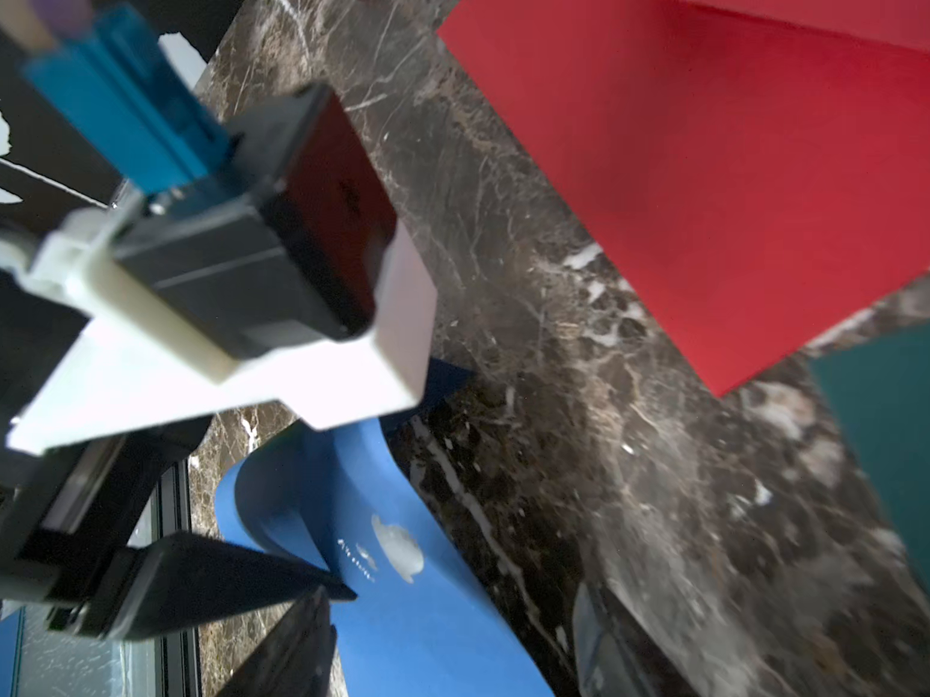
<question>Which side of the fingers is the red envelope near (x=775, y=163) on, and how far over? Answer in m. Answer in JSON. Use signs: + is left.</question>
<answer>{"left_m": -0.096}</answer>
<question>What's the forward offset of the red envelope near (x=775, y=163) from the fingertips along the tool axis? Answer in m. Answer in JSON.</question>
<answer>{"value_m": 0.072}</answer>
